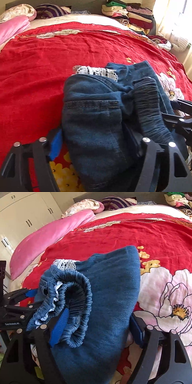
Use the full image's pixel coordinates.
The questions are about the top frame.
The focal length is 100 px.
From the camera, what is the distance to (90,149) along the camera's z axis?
0.078 metres

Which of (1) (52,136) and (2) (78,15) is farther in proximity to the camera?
(2) (78,15)

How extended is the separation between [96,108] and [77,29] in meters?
0.449

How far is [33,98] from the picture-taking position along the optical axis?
5.16 inches

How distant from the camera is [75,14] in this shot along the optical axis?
40.76 inches

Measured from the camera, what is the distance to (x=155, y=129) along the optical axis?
0.083 metres

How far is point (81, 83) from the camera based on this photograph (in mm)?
102

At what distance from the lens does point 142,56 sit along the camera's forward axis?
0.993 ft

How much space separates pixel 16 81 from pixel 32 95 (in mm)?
65

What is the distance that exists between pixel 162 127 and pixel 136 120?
33 millimetres

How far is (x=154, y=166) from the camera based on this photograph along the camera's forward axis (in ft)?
0.131

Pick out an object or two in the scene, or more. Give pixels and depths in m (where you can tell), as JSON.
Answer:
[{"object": "white lace hem", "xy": [95, 71]}, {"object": "stacked clothes", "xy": [128, 14]}, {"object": "folded pants", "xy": [95, 118], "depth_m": 0.087}, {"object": "red floral bedspread", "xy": [33, 71], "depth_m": 0.163}]

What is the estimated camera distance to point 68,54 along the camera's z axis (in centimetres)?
21.6

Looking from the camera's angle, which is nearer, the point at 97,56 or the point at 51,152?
the point at 51,152

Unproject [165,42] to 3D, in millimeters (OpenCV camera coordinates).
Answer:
(1127, -871, 1069)

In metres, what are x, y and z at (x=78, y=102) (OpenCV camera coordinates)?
(-0.017, 0.006, 0.091)

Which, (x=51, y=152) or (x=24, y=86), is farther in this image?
(x=24, y=86)

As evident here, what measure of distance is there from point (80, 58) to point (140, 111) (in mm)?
180
